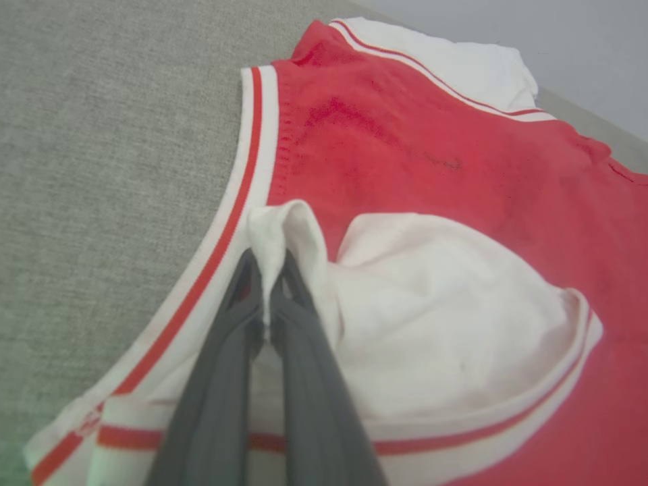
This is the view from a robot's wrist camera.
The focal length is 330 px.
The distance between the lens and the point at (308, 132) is 5.5 inches.
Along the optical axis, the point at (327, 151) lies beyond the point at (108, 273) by 2.0 inches.
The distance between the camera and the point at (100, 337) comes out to 3.2 inches.
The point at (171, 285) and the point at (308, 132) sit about 3.4 inches from each other.
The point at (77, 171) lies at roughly 3.8 inches from the camera.
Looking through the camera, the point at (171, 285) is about 3.7 inches away.
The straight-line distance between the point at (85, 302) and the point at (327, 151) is 4.0 inches.
